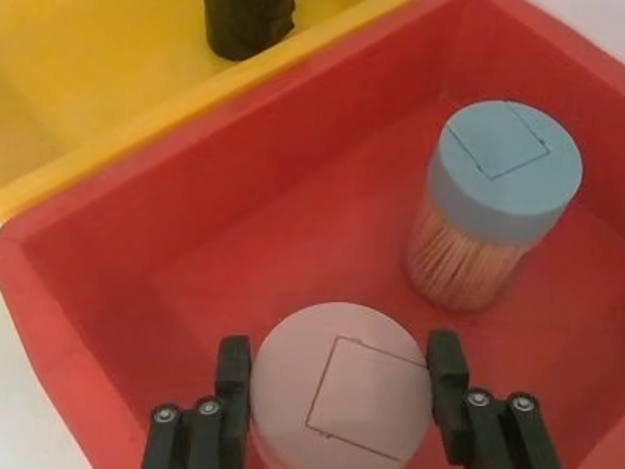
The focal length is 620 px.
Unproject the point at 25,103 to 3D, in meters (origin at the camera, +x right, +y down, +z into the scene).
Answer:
(-0.149, -0.068, 0.318)

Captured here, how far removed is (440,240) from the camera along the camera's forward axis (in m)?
0.231

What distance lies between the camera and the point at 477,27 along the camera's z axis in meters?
0.291

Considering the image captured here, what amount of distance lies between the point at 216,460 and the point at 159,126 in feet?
0.418

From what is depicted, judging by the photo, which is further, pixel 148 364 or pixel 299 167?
pixel 299 167

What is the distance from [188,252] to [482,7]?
0.579 feet

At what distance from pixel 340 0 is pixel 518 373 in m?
0.228

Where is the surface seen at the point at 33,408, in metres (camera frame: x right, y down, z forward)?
(-0.109, 0.068, 0.242)

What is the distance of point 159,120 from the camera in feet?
0.735

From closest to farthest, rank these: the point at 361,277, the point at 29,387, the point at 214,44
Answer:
the point at 29,387 → the point at 361,277 → the point at 214,44

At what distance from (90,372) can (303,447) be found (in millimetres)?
66

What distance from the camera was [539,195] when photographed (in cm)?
20.3

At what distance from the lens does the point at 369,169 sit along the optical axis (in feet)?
0.997

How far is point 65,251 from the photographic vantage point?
0.715 feet

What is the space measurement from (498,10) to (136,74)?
18.9 cm

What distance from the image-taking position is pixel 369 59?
0.263 meters

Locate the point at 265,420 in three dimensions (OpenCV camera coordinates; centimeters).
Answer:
(-1.2, 4.8, 15.9)

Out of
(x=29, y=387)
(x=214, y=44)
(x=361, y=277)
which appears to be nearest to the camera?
(x=29, y=387)

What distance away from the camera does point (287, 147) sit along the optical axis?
0.876 ft

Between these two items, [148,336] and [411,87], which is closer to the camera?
[148,336]

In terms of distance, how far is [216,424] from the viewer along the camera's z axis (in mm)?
146

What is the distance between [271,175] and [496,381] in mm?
130

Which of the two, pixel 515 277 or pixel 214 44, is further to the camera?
pixel 214 44
